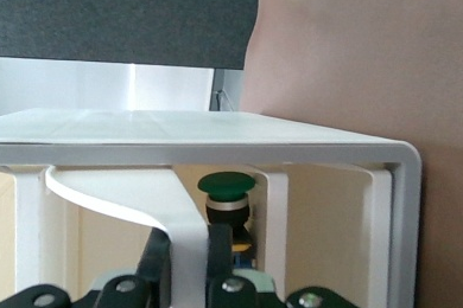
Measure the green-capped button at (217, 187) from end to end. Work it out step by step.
Physical size: about 3.6 cm
Edge pixels: (198, 187), (253, 187)
Size in the image = 253 - 198 = 55 px
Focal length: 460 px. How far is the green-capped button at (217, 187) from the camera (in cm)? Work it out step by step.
Depth = focal length * physical size / size in the image = 460 * 3.6 / 55 = 30.1 cm
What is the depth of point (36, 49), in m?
2.569
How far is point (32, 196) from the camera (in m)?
0.232
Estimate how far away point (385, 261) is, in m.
0.274
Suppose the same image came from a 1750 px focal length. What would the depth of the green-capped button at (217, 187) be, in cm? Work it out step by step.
Depth = focal length * physical size / size in the image = 1750 * 3.6 / 55 = 114.5 cm
